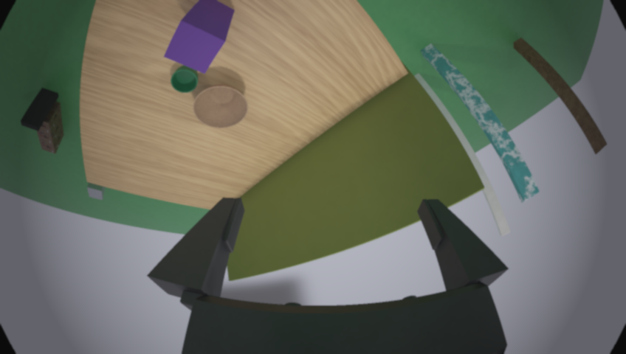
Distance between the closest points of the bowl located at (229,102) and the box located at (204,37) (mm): 105 millimeters
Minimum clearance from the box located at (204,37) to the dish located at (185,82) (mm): 100 millimeters
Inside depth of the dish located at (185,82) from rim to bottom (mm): 26 millimeters
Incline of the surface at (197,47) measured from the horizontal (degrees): 0°
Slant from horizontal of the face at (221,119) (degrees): 57°
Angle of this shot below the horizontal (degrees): 28°
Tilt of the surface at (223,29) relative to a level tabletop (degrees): 90°
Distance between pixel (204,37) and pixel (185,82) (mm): 271 millimeters
